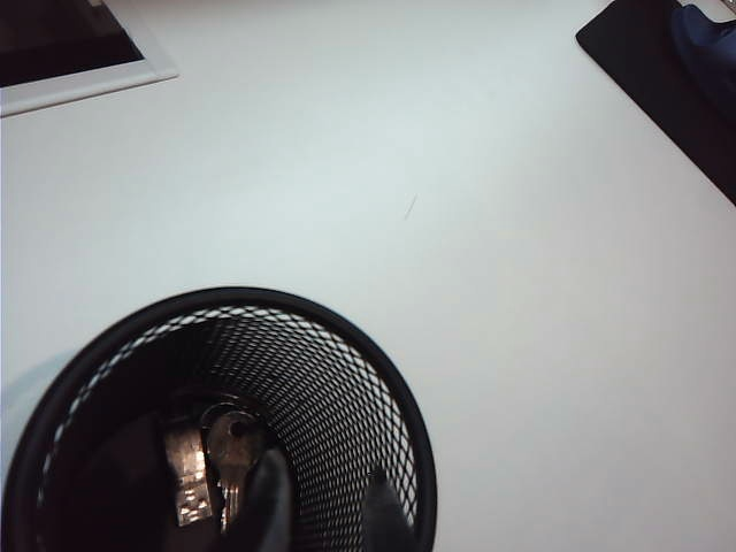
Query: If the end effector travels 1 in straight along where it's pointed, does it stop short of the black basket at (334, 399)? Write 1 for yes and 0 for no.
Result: 1
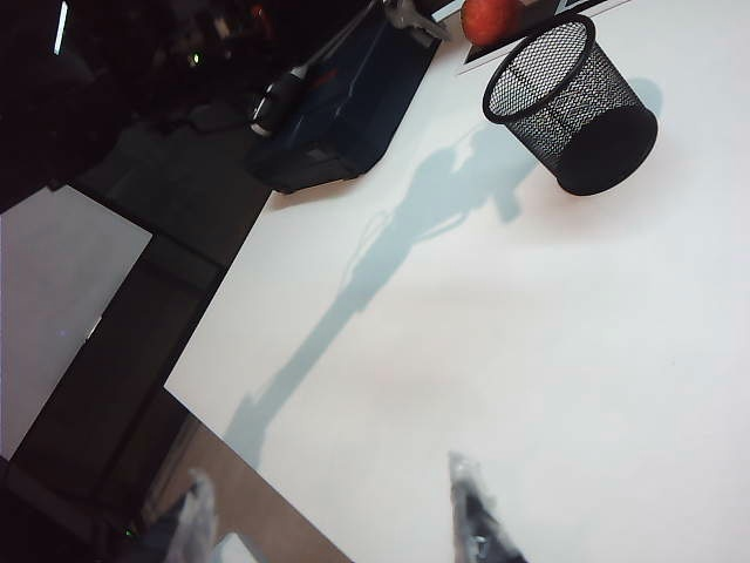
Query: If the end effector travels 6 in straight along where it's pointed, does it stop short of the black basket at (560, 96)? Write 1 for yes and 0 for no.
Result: 1
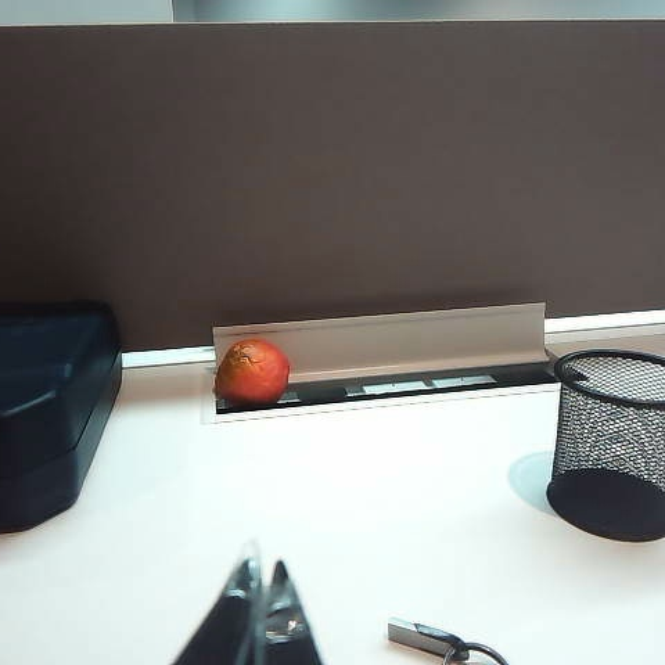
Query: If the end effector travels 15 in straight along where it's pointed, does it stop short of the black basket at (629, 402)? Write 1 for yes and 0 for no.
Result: 0
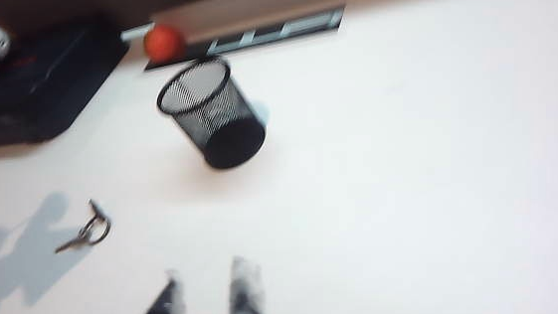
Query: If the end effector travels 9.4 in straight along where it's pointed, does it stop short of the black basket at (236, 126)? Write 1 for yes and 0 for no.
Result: 1
